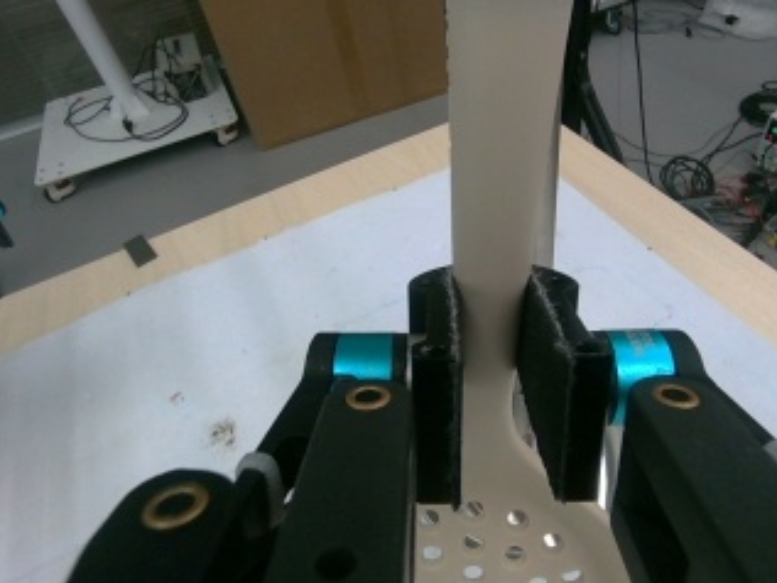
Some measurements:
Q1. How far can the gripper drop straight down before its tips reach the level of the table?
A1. To bring its tips level with the table, the hand must descend 0.212 meters.

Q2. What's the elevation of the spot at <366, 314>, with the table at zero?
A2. The spot at <366, 314> is 0.000 meters above the table.

